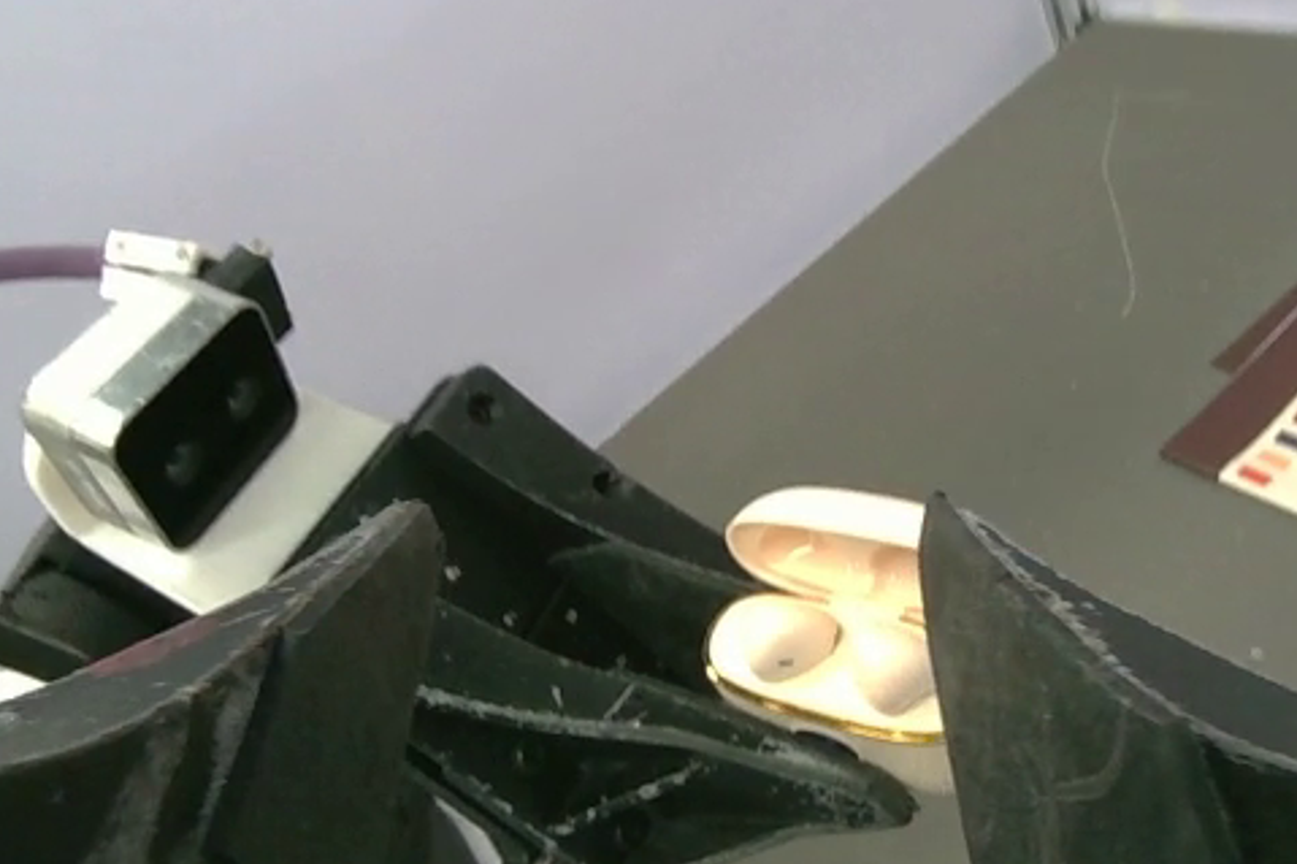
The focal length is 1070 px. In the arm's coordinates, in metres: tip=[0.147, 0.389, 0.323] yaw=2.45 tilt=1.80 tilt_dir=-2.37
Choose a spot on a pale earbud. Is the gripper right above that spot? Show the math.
Pale earbud: at (775, 632)
Spot straight below the gripper: (844, 790)
Error right in the picture ≈ -0.004 m
Error up in the picture ≈ 0.023 m
Picture right, in the arm's axes = (cos(yaw), sin(yaw)) = (cos(2.45), sin(2.45)) = (-0.770, 0.638)
Picture up, in the arm's axes = (-sin(yaw), cos(yaw)) = (-0.638, -0.770)
Move = error right × picture right + error up × picture up = -0.004 × (-0.770, 0.638) + 0.023 × (-0.638, -0.770) = (-0.012, -0.020) m
Goal = tip + move = (0.147, 0.389) + (-0.012, -0.020) = (0.135, 0.369) m
Distance to move = √((-0.012)² + (-0.020)²) = 0.023 m
Lined up (within 0.02 m)? 0.023 ≥ 0.02, so no
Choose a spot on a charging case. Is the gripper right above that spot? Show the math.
Charging case: at (824, 656)
Spot straight below the gripper: (844, 790)
Error right in the picture ≈ 0.004 m
Error up in the picture ≈ 0.015 m
Picture right, in the arm's axes = (cos(yaw), sin(yaw)) = (cos(2.45), sin(2.45)) = (-0.770, 0.638)
Picture up, in the arm's axes = (-sin(yaw), cos(yaw)) = (-0.638, -0.770)
Move = error right × picture right + error up × picture up = 0.004 × (-0.770, 0.638) + 0.015 × (-0.638, -0.770) = (-0.013, -0.009) m
Goal = tip + move = (0.147, 0.389) + (-0.013, -0.009) = (0.134, 0.380) m
Distance to move = √((-0.013)² + (-0.009)²) = 0.016 m
Lined up (within 0.02 m)? 0.016 < 0.02, so yes
